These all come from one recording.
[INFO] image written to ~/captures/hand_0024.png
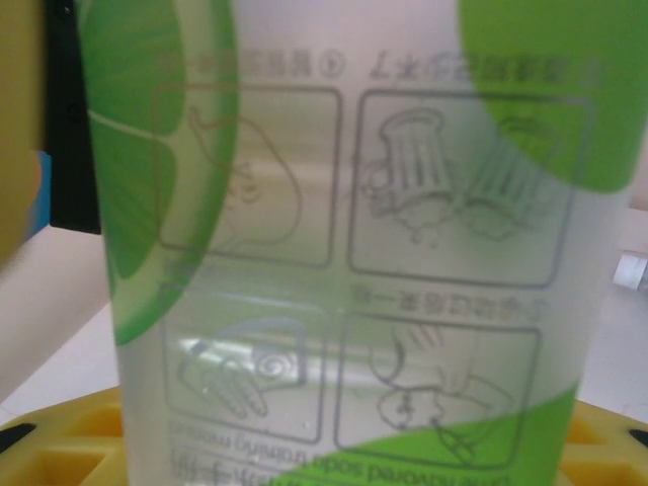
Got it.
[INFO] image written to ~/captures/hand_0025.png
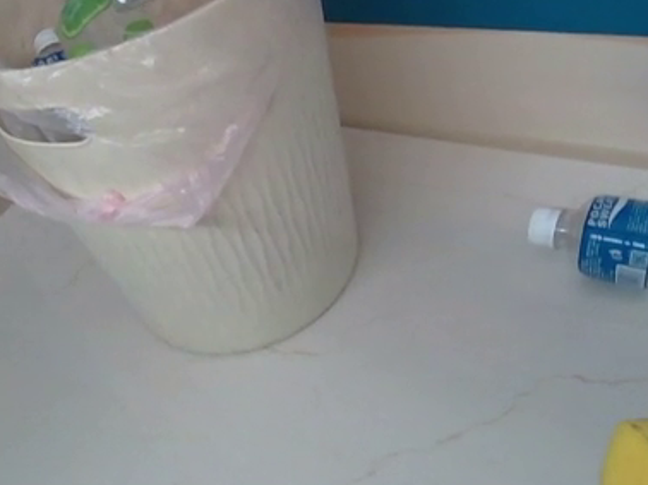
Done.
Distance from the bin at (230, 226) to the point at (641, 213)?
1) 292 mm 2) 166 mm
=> 1)
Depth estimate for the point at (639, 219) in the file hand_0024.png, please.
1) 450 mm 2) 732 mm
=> 1)
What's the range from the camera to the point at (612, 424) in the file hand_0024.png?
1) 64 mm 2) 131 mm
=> 1)
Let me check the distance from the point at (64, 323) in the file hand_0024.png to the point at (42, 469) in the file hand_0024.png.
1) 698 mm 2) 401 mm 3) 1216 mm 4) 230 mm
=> 1)
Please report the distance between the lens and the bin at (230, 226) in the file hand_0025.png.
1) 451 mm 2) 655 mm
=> 1)
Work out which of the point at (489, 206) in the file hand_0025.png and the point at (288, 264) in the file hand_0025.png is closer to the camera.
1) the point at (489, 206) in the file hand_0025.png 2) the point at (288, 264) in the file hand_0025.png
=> 2)
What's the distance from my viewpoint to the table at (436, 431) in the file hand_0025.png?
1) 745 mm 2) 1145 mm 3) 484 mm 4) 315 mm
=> 3)
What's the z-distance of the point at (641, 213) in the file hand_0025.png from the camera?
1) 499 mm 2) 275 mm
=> 1)
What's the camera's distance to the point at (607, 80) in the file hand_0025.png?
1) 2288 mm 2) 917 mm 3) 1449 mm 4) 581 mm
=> 4)
